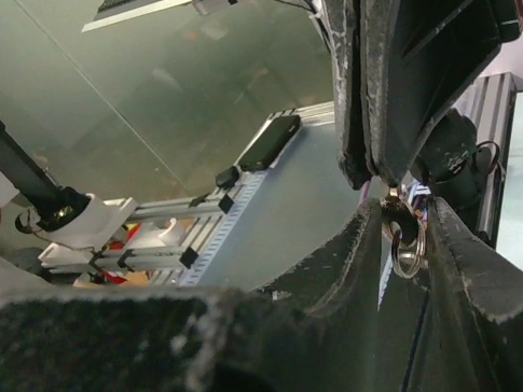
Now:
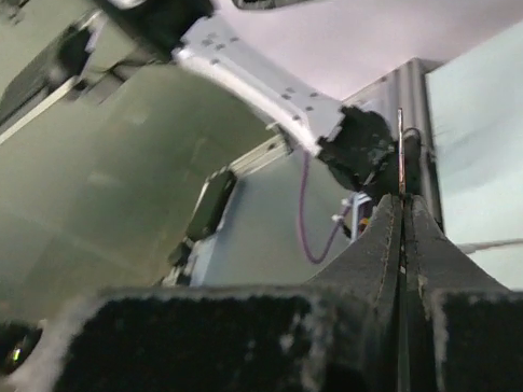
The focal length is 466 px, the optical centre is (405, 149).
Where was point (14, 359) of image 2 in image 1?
[57, 218]
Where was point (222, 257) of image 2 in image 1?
[268, 195]
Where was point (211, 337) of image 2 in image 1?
on the gripper
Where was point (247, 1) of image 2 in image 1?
moved
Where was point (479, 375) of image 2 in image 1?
on the gripper
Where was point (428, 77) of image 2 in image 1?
[519, 96]
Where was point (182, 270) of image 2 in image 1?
[226, 193]
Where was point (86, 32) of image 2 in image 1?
out of view
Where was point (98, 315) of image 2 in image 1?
on the gripper
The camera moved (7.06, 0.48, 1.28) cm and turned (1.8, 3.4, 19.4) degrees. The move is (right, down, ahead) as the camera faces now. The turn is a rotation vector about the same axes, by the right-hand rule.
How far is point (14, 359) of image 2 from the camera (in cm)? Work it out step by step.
In image 1: (57, 218)
Lens distortion: too large to triangulate
Depth ~ 82.3 cm
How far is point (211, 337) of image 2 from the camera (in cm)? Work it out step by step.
In image 1: it moves with the camera, so can't triangulate
Depth ~ 3.2 cm
